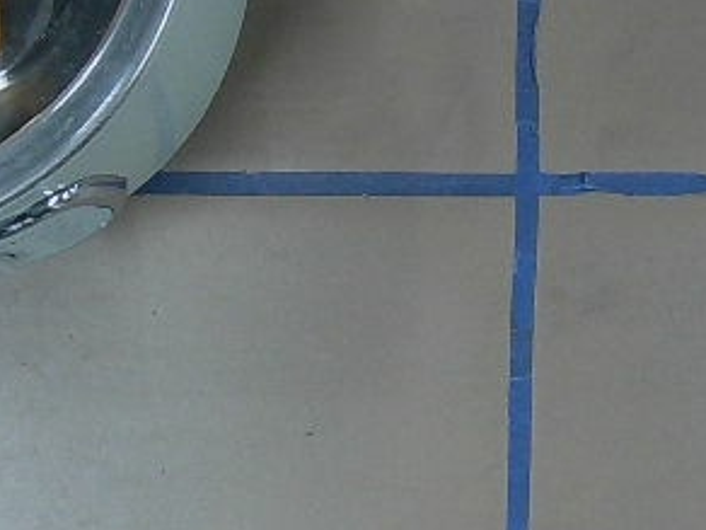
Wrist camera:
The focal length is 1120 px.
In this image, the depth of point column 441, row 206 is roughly 19.0 inches.
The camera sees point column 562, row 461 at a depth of 19.2 inches.
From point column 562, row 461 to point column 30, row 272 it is 9.7 inches.
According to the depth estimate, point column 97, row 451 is 19.3 inches from the camera.
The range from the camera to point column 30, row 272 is 19.2 inches.
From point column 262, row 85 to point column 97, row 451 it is 6.8 inches.
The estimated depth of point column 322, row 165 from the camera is 19.0 inches.
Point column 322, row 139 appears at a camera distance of 19.0 inches.
